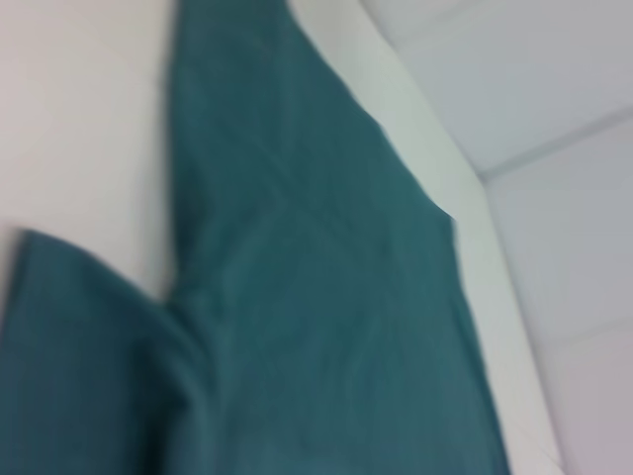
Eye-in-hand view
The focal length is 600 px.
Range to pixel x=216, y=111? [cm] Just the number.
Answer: 40.9
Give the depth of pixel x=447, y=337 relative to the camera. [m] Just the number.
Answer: 0.656
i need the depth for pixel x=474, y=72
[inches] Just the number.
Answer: 40.7
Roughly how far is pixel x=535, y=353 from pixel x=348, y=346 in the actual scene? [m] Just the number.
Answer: 0.683
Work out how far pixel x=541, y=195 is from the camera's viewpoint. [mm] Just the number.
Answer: 1162
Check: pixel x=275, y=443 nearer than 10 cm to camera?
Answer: no
